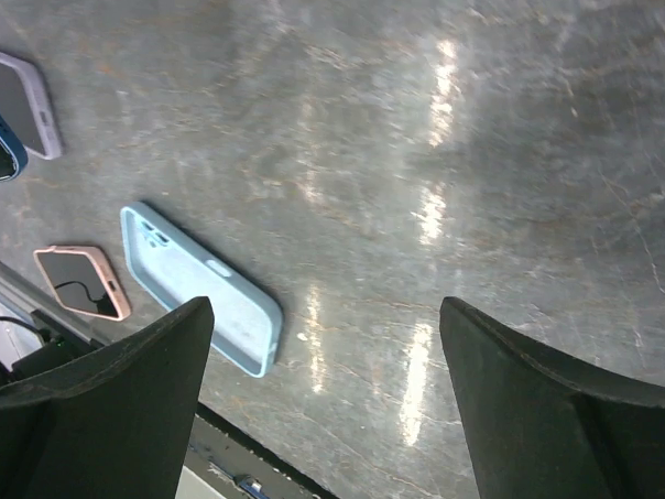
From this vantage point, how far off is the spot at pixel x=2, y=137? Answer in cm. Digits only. 16.7
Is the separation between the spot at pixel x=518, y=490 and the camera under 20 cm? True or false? true
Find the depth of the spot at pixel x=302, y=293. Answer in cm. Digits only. 25.7
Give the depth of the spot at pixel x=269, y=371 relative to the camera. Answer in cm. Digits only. 31.6
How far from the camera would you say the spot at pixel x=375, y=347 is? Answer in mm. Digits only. 241
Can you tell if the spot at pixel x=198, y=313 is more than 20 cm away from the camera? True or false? false
